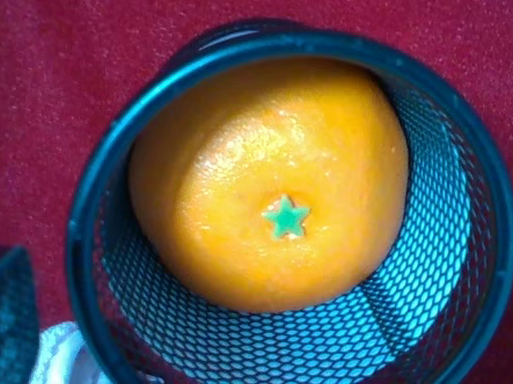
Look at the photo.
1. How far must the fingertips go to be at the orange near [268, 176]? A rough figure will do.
~5 cm
